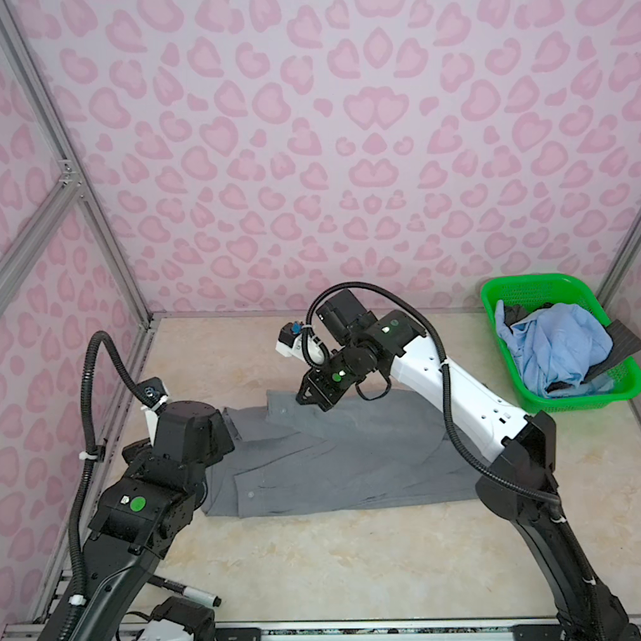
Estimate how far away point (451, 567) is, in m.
0.836
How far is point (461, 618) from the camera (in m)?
0.798
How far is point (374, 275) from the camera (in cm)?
118.9
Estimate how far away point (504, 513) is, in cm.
60.9
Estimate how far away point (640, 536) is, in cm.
87.1
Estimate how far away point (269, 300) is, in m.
1.236
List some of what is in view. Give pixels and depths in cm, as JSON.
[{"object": "green plastic basket", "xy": [526, 288], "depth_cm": 118.4}, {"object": "black shirt in basket", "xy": [624, 343], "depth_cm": 100.9}]
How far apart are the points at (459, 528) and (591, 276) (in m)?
0.724
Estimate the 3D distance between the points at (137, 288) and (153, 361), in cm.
19.9
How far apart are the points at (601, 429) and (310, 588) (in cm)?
67.3
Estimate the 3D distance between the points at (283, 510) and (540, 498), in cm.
46.8
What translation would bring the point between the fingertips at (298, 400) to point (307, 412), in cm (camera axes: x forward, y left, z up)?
2.1, -1.3, -2.4
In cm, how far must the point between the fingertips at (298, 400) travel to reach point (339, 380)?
12.6
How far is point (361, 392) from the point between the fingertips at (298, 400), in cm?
13.3
